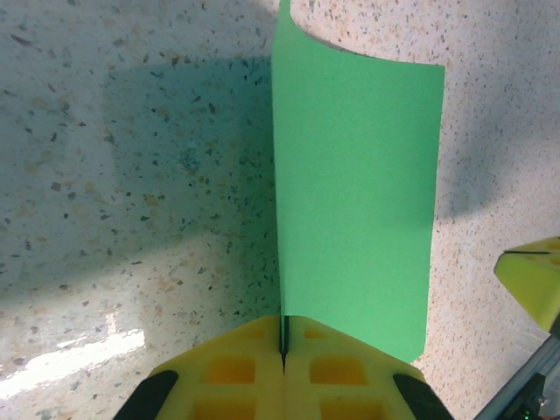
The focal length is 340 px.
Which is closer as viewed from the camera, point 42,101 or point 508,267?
point 42,101

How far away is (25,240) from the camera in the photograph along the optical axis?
3.66 inches

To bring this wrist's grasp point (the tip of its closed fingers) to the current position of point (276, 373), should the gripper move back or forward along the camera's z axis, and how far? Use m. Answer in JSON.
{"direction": "back", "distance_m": 0.031}

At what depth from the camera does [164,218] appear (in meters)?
0.116

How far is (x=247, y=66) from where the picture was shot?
124 millimetres

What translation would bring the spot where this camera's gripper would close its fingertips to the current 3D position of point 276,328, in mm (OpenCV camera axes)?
(-2, -6, -12)

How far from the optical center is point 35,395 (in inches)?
3.99

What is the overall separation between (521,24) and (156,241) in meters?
0.298

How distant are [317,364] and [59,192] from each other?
0.274 ft

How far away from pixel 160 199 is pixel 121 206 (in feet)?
0.041

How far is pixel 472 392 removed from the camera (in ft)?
1.092

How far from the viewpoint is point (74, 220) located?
9.9cm

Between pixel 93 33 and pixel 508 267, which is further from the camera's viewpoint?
pixel 508 267

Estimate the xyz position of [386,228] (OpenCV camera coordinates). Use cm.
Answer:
(6.0, 1.1, 19.2)

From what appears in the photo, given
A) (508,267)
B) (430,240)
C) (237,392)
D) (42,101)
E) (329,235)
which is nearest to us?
(237,392)

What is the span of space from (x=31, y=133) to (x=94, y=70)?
0.079 ft

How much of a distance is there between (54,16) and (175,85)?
0.035 m

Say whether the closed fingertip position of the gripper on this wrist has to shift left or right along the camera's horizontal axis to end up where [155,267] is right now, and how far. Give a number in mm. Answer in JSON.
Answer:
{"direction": "left", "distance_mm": 44}

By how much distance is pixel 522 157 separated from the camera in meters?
0.301

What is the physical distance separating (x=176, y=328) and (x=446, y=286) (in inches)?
8.25

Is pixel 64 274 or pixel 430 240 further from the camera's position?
pixel 430 240

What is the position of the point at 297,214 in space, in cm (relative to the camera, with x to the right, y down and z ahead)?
(0.7, 0.2, 14.8)

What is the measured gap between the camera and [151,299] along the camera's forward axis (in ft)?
0.387

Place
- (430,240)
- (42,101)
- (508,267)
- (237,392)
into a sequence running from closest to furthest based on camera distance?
(237,392)
(42,101)
(508,267)
(430,240)

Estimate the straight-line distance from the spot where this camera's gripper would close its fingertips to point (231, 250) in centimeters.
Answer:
4.9

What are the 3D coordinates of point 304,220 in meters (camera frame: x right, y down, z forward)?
(0.011, 0.005, 0.152)

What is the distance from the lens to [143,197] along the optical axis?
0.110 m
